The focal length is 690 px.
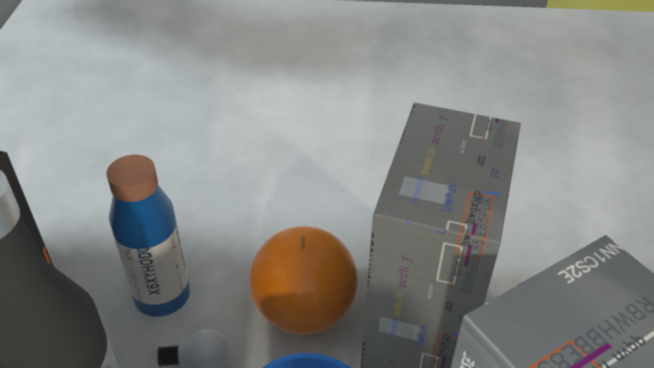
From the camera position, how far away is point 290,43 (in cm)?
77.4

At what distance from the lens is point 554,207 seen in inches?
23.30

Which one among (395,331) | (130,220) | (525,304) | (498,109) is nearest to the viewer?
(525,304)

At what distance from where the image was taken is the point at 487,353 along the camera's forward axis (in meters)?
0.296

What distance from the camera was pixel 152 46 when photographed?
0.766m

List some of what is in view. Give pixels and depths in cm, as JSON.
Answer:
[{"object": "box", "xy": [436, 235], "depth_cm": 34.8}, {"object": "bottle", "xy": [147, 236], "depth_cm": 44.8}, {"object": "bulb", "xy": [197, 351], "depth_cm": 45.2}]

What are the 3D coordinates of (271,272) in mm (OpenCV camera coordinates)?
(-36, 59, 457)

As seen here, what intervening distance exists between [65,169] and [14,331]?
0.342 m

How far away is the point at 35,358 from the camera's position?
12.20 inches

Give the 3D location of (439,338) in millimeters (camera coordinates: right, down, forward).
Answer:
(66, 90, 404)

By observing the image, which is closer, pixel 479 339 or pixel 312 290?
pixel 479 339

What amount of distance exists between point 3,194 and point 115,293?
0.265 meters

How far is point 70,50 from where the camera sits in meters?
0.758

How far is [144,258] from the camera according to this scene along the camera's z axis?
0.461m

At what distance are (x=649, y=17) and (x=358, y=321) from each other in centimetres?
56.6

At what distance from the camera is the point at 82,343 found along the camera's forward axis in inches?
12.81

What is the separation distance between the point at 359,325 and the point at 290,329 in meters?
0.059

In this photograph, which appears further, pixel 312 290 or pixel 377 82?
pixel 377 82
